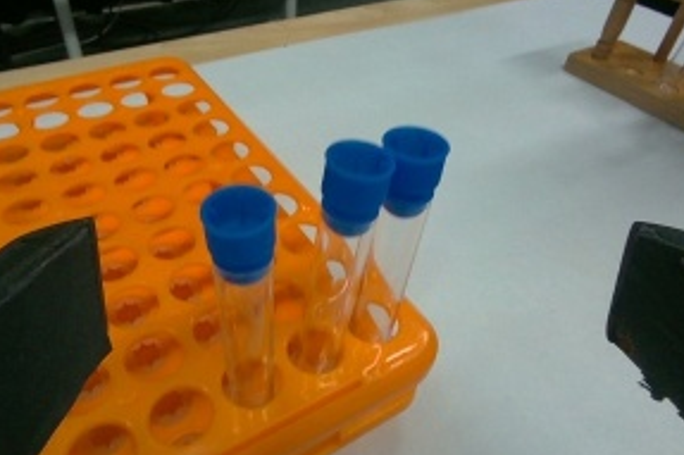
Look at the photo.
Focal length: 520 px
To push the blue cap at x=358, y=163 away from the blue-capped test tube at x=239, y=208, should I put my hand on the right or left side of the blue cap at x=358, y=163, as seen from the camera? left
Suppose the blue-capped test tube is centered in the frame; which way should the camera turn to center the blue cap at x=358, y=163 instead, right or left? right
